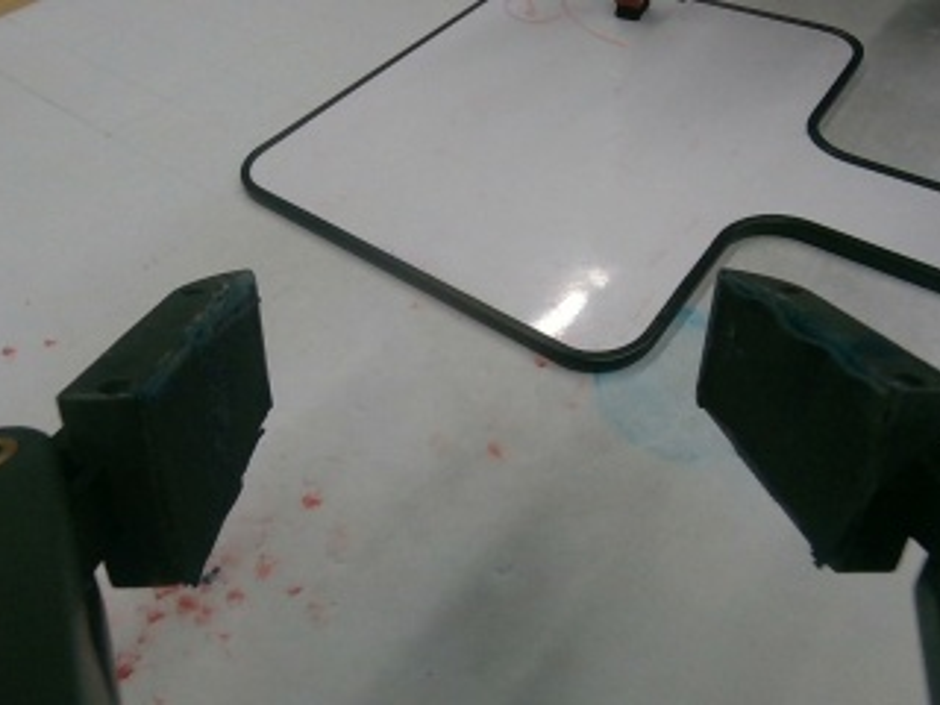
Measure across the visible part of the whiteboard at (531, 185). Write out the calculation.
Actual span: about 22.7 cm
Edge pixels: (248, 185), (938, 185)
Apparent span = 938 - 248 = 690 px
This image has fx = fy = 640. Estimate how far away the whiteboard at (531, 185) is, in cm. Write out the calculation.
Depth = focal length * actual span / apparent span = 640 * 22.7 / 690 = 21.1 cm
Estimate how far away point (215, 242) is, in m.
0.21
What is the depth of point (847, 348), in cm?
8.0
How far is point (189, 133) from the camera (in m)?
0.25
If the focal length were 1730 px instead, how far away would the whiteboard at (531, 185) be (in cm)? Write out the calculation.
Depth = focal length * actual span / apparent span = 1730 * 22.7 / 690 = 56.9 cm
